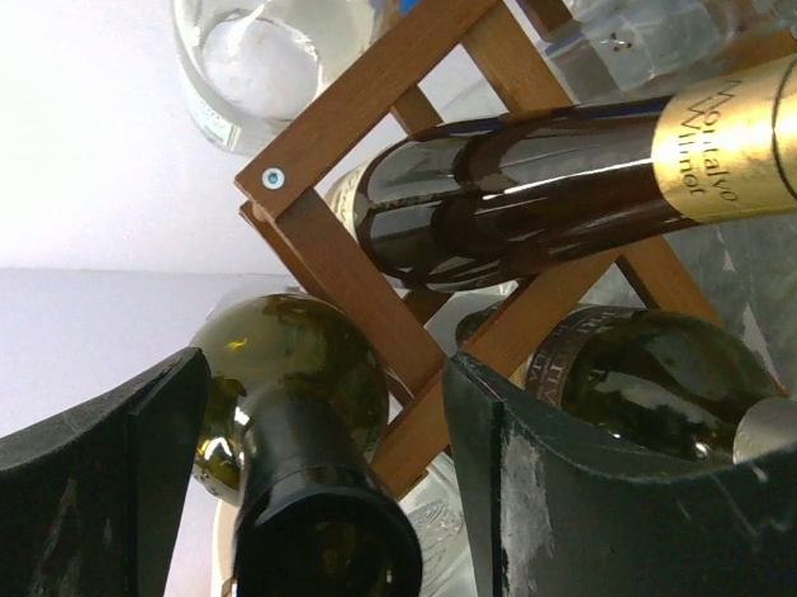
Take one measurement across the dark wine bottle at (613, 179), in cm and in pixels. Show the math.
Real size ≈ 3.5 cm
Edges: (597, 106), (627, 242)
Size in the image = √((627 - 597)² + (242 - 106)²) = 139 px
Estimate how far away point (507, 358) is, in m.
0.206
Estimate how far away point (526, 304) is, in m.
0.208
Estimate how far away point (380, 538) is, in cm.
8.2
